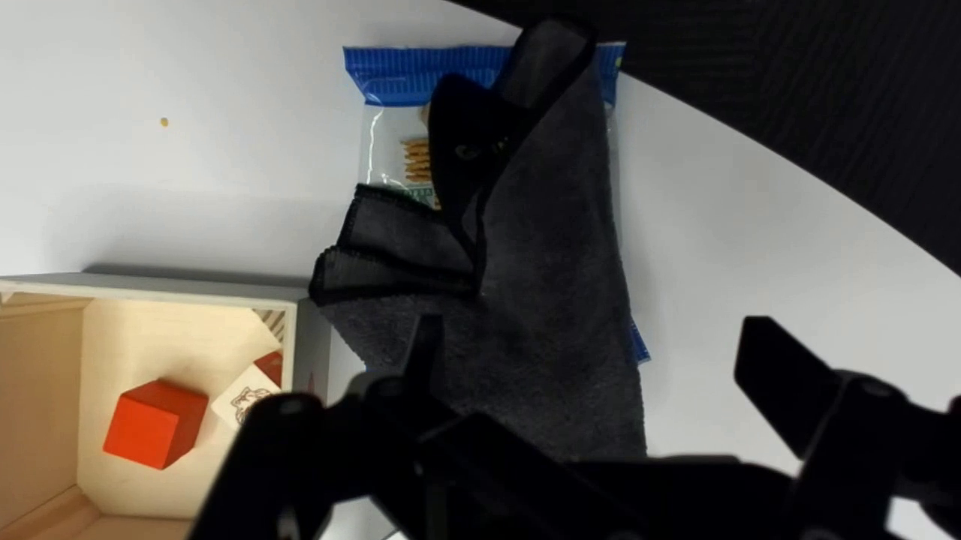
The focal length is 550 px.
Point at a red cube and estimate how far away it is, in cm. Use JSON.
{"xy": [158, 413], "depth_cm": 26.3}
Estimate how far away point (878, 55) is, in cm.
105.0
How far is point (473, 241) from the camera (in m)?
0.254
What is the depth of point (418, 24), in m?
0.288
